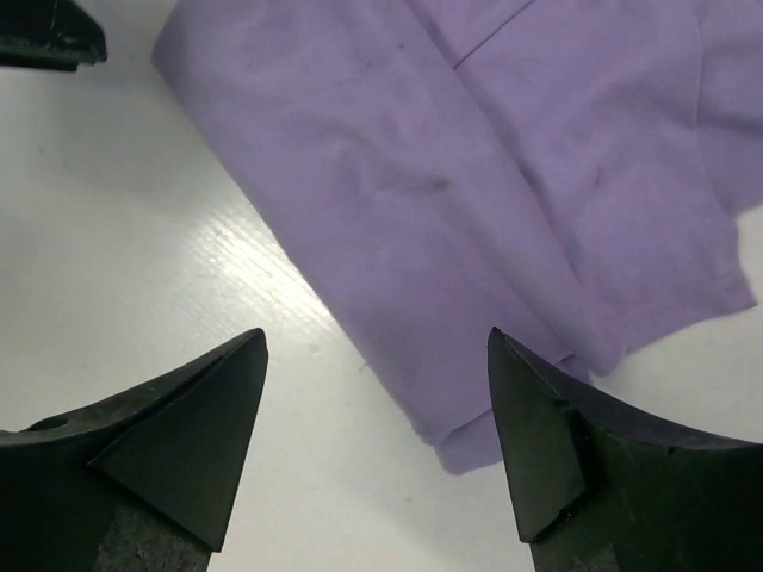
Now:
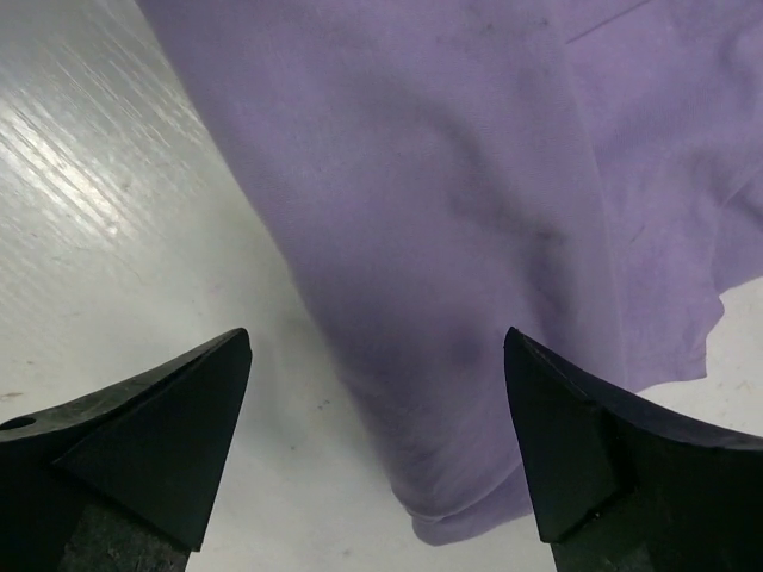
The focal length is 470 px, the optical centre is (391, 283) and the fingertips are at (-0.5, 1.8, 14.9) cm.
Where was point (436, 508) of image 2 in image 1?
[431, 426]
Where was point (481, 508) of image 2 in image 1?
[477, 431]
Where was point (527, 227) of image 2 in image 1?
[424, 182]
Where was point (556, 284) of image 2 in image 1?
[465, 221]
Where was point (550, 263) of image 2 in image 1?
[454, 206]
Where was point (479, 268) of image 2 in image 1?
[402, 222]
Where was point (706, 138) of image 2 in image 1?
[620, 74]
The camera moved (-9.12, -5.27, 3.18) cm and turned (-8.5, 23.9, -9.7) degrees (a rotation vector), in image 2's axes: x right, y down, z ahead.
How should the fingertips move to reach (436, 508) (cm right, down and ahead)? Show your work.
Match in image 1: (431, 426)
Lens distortion: small
With the camera's turn undone = (431, 426) rotated by (8.5, -23.9, 9.7) degrees = (211, 346)
Shift in x = 211 - 436 = -225 px
Pixels from centre = 211 - 391 = -180 px
Depth = (focal length × move right - pixels from centre × move ahead) / shift = (470 × (-9.12) - (-180) × 3.18) / (-225) = (-4286.4 - (-572.4)) / (-225) = -3714 / (-225) = 16.5 cm
Right of the camera = (x - centre x) × depth / focal length = (436 - 391) × 16.5 / 470 = 1.6 cm
Down from the camera = (y - centre y) × depth / focal length = (508 - 283) × 16.5 / 470 = 7.9 cm
Offset = (right, down, depth) - fingertips = (1.6, 7.9, 16.5) - (-0.5, 1.8, 14.9) = (2.1, 6.1, 1.6) cm
Is that point where the fingertips would close? no
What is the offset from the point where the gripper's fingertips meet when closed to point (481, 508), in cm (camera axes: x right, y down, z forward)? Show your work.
Match in image 1: (477, 431)
Lens distortion: small
With the camera's turn undone = (477, 431) rotated by (8.5, -23.9, 9.7) degrees = (259, 354)
Shift in x = 259 - 481 = -222 px
Pixels from centre = 259 - 391 = -132 px
Depth = (focal length × move right - pixels from centre × move ahead) / shift = (470 × (-9.12) - (-132) × 3.18) / (-222) = (-4286.4 - (-419.76)) / (-222) = -3866.64 / (-222) = 17.4 cm
Right of the camera = (x - centre x) × depth / focal length = (481 - 391) × 17.4 / 470 = 3.3 cm
Down from the camera = (y - centre y) × depth / focal length = (508 - 283) × 17.4 / 470 = 8.3 cm
Offset = (right, down, depth) - fingertips = (3.3, 8.3, 17.4) - (-0.5, 1.8, 14.9) = (3.8, 6.5, 2.5) cm
Is that point where the fingertips would close? no
